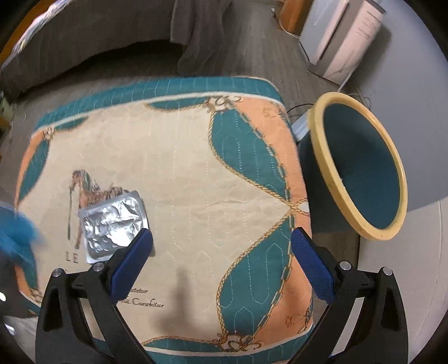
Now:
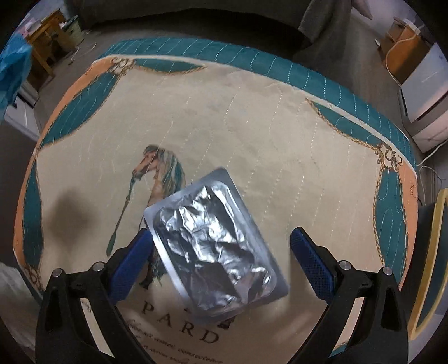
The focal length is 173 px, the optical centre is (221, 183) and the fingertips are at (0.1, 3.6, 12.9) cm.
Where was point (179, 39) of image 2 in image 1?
[74, 103]
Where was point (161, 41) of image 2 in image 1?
[65, 107]
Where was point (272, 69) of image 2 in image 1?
[123, 97]
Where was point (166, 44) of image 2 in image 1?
[69, 108]
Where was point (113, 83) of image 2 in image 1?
[48, 146]
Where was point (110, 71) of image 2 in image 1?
[44, 139]
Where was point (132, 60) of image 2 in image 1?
[53, 127]
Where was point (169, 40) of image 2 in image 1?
[69, 105]
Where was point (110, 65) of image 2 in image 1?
[43, 135]
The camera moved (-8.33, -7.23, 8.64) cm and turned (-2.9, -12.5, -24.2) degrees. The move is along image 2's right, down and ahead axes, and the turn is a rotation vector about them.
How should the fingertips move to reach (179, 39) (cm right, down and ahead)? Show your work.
In image 1: (74, 103)
Lens distortion: too large to triangulate
Depth by eye ≈ 15.1 cm
Right of the camera ≈ -5.1 cm
Down from the camera ≈ -17.5 cm
From the fingertips = (right, down, depth) - fingertips = (-5.1, -17.5, 15.1) - (0.1, 3.6, 12.9) = (-5.2, -21.1, 2.2) cm
Would closing now pinch that exact spot? no
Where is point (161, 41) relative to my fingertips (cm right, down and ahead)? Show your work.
In image 1: (65, 107)
Lens distortion: too large to triangulate
Depth by eye ≈ 15.3 cm
Right of the camera ≈ -7.7 cm
Down from the camera ≈ -18.1 cm
From the fingertips = (right, down, depth) - fingertips = (-7.7, -18.1, 15.3) - (0.1, 3.6, 12.9) = (-7.8, -21.7, 2.4) cm
Would closing now pinch that exact spot? no
